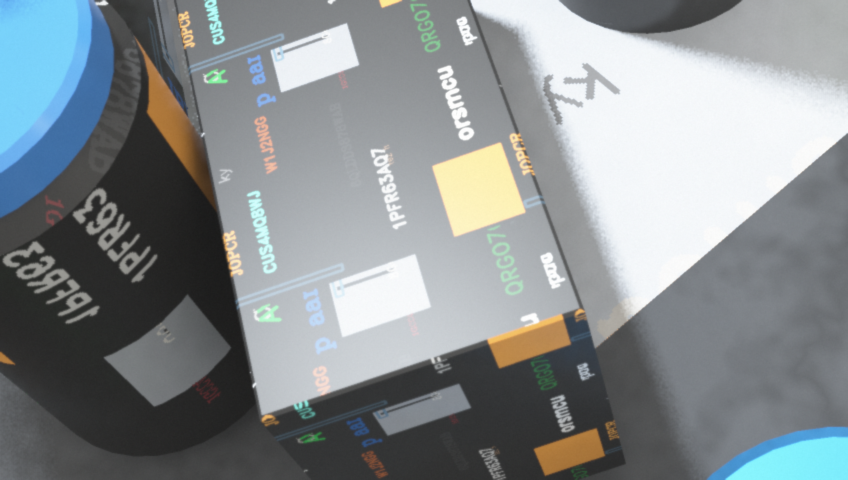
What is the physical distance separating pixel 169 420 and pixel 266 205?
8.4 centimetres

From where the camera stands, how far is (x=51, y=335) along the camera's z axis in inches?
12.01

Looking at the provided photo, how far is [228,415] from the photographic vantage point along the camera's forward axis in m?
0.365

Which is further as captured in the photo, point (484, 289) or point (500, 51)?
point (500, 51)

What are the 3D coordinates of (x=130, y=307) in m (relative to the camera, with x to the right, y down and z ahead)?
(-0.068, 0.016, 0.309)

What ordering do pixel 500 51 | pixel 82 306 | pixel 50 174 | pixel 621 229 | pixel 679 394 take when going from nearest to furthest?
pixel 50 174, pixel 82 306, pixel 679 394, pixel 621 229, pixel 500 51

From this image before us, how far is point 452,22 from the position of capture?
312mm

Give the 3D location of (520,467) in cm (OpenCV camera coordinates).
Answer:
(2.4, 5.6, 32.9)

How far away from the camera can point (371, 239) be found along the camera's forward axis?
28.8cm

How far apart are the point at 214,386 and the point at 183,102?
118 millimetres

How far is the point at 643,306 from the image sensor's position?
366mm

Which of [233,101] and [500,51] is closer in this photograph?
[233,101]

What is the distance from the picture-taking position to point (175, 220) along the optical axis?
308 mm

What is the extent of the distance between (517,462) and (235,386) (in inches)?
3.22

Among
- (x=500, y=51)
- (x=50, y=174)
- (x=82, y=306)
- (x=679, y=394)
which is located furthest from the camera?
(x=500, y=51)

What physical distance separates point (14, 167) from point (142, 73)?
41 millimetres

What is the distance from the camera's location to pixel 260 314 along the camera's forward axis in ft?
0.934

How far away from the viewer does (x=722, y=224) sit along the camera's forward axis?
0.373m

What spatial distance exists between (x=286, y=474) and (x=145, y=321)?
72mm

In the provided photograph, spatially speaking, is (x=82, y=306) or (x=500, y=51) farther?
(x=500, y=51)

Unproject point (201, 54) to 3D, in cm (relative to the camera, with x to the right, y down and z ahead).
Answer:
(-5.4, -4.5, 32.4)

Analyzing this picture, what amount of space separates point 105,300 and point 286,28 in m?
0.078

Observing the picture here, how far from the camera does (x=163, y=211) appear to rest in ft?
0.993
